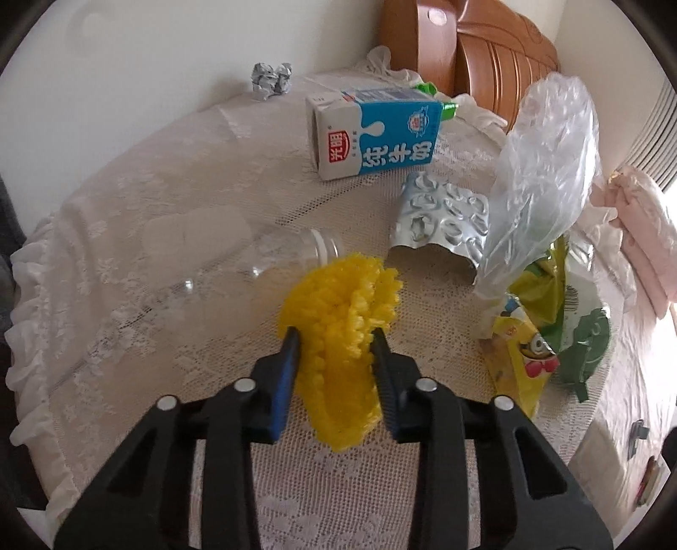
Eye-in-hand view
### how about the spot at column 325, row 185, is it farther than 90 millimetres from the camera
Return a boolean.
true

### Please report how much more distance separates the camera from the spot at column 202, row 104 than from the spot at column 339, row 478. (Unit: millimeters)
The spot at column 202, row 104 sits deeper in the scene than the spot at column 339, row 478, by 188 millimetres.

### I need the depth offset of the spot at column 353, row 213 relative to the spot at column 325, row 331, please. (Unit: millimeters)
Taking the spot at column 325, row 331 as the reference, the spot at column 353, row 213 is farther away by 83 millimetres.

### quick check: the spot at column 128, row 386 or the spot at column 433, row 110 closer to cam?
When the spot at column 128, row 386 and the spot at column 433, row 110 are compared by distance to the camera, the closer is the spot at column 128, row 386.

